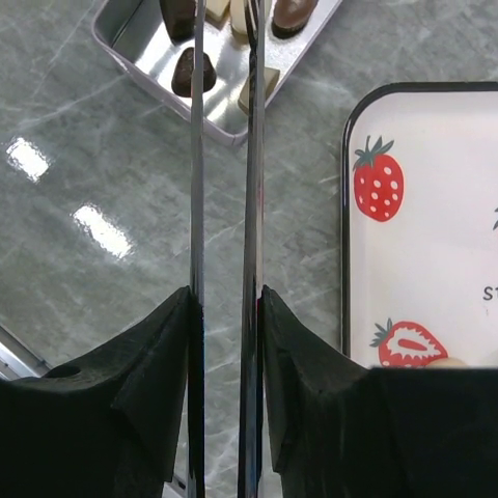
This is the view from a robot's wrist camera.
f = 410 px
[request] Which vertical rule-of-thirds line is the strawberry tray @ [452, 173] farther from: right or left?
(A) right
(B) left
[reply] (B) left
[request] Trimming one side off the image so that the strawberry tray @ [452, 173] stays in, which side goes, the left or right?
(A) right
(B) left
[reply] (B) left
